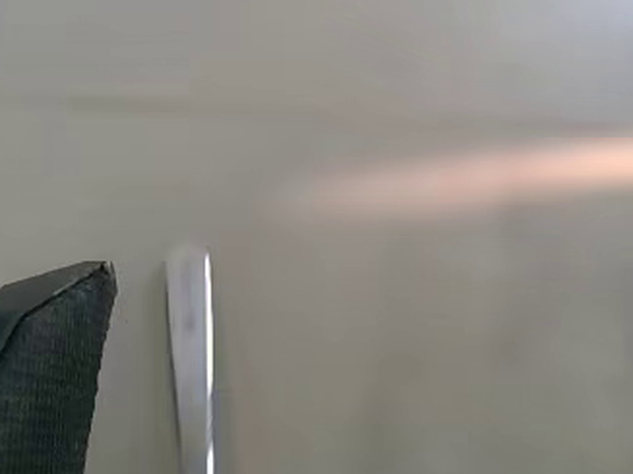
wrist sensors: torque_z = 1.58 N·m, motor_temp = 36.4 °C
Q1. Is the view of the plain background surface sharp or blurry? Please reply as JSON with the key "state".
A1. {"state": "blurry"}

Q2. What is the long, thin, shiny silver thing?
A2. It's a slim, smooth metal strip with a rounded end, which looks like the handle of a piece of cutlery.

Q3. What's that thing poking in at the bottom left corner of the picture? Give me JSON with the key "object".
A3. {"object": "dark, textured gripper finger"}

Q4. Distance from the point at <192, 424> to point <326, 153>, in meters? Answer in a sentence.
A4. The distance of point <326, 153> from the point at <192, 424> is about 0.110 m.

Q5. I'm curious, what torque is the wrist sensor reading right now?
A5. The wrist torque reads 1.58 N·m.

